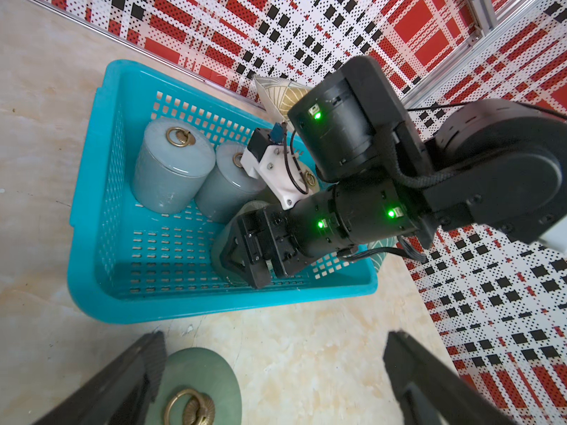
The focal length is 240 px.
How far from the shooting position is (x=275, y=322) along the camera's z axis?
33.9cm

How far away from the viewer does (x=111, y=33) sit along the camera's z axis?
0.438 meters

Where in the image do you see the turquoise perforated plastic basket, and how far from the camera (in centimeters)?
[187,309], 17.3 centimeters

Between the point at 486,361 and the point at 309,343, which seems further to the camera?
the point at 486,361

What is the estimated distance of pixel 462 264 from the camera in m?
0.666

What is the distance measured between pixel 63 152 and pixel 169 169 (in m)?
0.140

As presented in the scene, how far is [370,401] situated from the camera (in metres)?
0.377

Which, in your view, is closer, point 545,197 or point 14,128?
point 545,197

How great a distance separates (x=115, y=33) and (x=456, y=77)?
0.876 meters

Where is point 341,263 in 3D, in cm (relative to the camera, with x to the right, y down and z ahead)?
(9.4, 7.7, 39.5)

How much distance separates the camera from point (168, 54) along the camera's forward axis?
50.4 centimetres

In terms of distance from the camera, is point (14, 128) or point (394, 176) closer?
point (394, 176)

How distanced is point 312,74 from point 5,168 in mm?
635

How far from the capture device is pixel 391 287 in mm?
586

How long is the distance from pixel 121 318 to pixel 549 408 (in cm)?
83.0

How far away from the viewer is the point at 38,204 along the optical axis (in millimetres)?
228

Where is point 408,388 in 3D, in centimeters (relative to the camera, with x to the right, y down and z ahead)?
(4.2, 5.6, 8.3)

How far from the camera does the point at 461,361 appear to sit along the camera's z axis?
2.115ft
